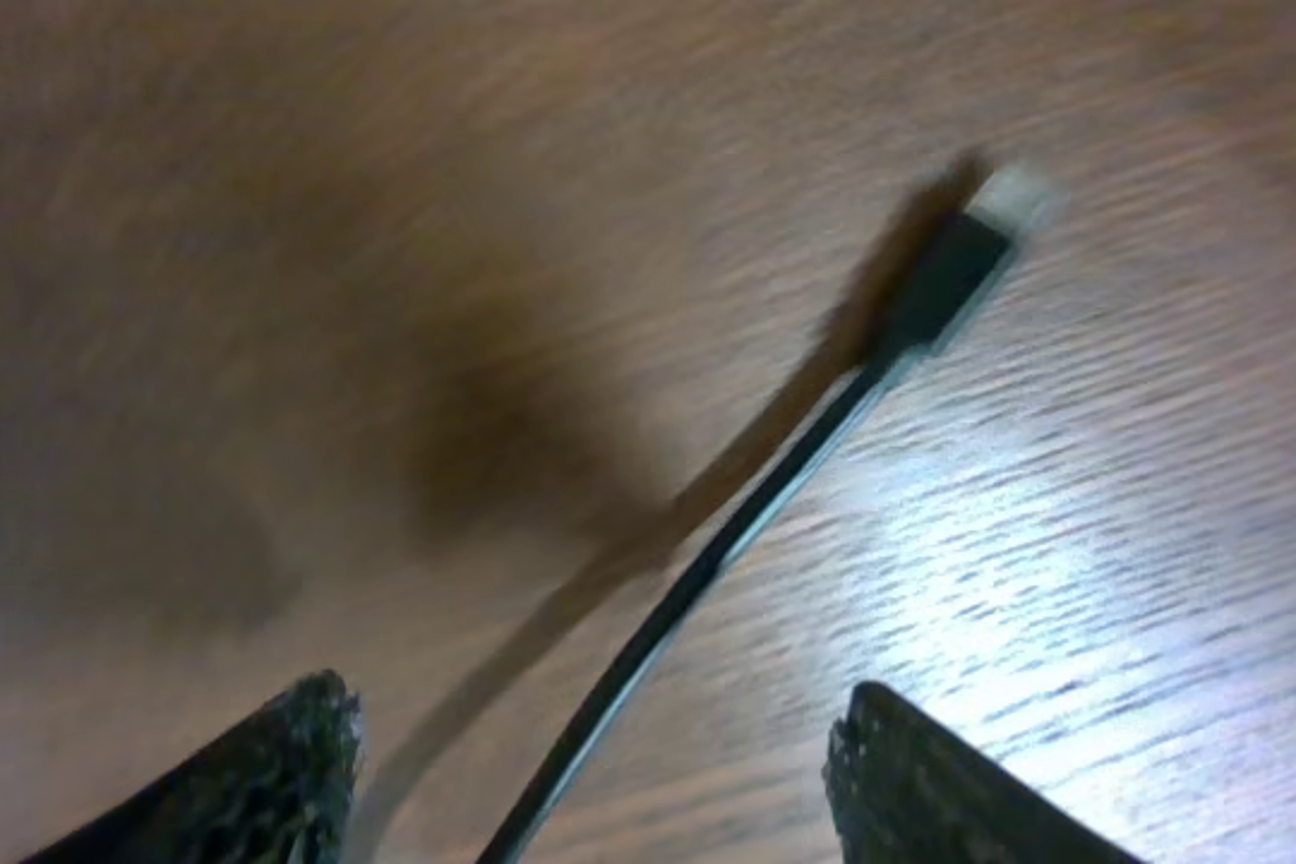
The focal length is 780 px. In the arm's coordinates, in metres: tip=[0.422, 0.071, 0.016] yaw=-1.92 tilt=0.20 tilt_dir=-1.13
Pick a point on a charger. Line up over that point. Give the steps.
Charger: pixel (762, 495)
Spot straight below the gripper: (578, 604)
Offset right in the image ≈ 0.026 m
Offset up in the image ≈ 0.019 m
Image right, in the arm's axes = (cos(yaw), sin(yaw)) = (cos(-1.92), sin(-1.92)) = (-0.342, -0.940)
Image up, in the arm's axes = (-sin(yaw), cos(yaw)) = (0.940, -0.342)
Move = offset right × image right + offset up × image up = 0.026 × (-0.342, -0.940) + 0.019 × (0.940, -0.342) = (0.009, -0.031) m
New position = tip + move = (0.422, 0.071) + (0.009, -0.031) = (0.431, 0.040) m
Length of the move = √(0.009² + (-0.031)²) = 0.032 m
Already lined up (within 0.02 m)? 0.032 ≥ 0.02, so no
